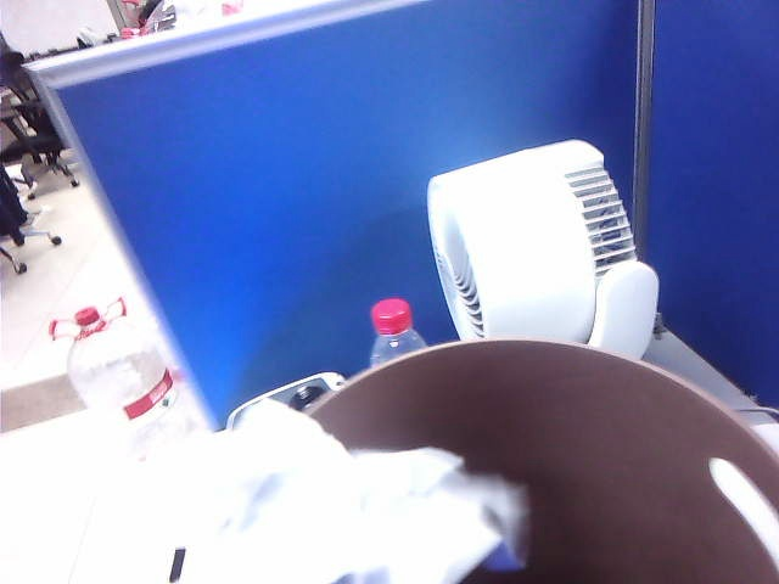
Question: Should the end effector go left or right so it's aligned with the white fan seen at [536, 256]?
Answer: right

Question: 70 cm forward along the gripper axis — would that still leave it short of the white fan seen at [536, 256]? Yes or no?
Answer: no

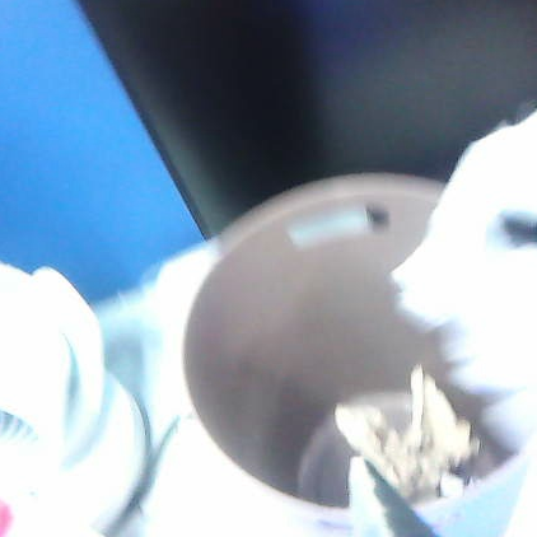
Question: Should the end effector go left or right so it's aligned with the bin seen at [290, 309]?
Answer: right

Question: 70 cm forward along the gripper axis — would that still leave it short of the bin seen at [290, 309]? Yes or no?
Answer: no

